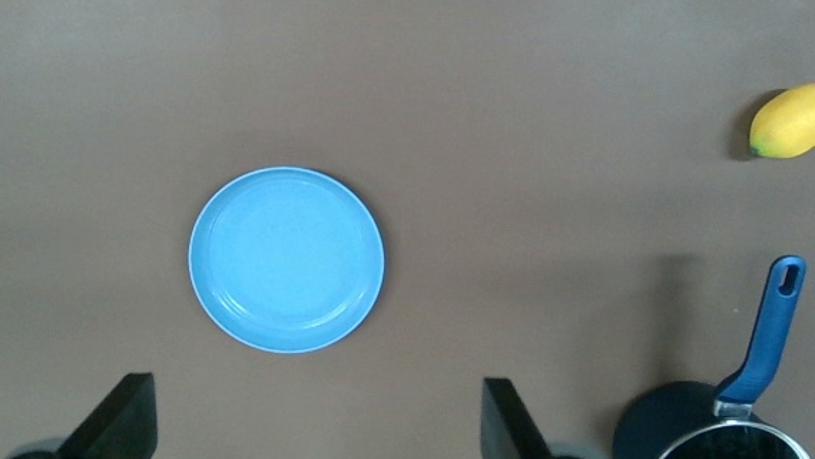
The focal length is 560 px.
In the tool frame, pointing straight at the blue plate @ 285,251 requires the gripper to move down.
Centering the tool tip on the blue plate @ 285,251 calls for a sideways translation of 0.063 m left.
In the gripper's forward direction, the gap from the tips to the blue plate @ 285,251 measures 0.410 m.
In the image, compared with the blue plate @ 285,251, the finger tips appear lower.
